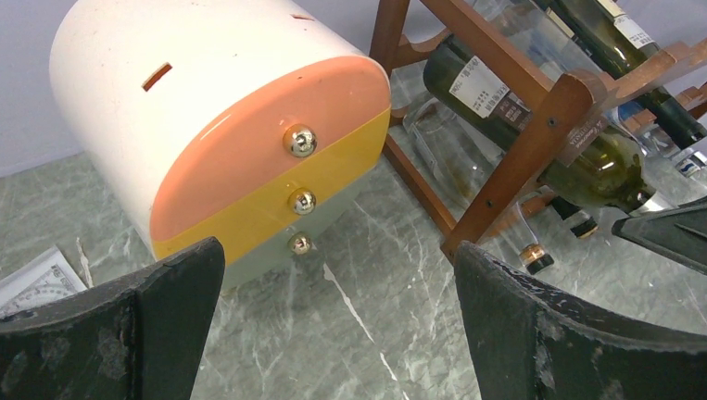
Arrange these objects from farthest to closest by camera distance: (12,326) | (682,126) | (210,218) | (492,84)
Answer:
(682,126) > (492,84) > (210,218) > (12,326)

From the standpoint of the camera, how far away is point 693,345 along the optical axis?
4.5 centimetres

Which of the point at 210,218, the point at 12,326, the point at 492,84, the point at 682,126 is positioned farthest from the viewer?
the point at 682,126

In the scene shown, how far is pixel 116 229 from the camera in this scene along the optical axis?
44.0 centimetres

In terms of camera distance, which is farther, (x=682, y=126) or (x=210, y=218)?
(x=682, y=126)

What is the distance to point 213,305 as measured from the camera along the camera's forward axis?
5.52 inches

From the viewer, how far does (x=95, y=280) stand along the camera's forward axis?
40.8 centimetres

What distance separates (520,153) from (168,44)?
0.871 feet

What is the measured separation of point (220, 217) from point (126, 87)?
0.101m

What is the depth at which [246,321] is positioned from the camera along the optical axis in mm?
407

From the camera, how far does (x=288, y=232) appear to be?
1.231 ft

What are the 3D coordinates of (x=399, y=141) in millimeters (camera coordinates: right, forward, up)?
(64, 550, 81)

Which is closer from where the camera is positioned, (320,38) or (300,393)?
(320,38)

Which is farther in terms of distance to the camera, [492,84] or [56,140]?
[56,140]

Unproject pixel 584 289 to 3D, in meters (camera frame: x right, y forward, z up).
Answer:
(0.277, 0.476, -0.107)

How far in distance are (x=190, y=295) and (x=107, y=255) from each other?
0.374m

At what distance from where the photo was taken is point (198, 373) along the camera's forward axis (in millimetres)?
376

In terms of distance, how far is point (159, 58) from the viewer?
24.9cm

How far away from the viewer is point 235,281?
1.214 ft

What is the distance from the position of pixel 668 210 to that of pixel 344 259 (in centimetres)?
30.3

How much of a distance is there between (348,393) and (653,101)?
17.90 inches

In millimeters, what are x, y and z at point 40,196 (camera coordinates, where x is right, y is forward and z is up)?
(-356, 449, 4)

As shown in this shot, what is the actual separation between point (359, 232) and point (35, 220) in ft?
1.176
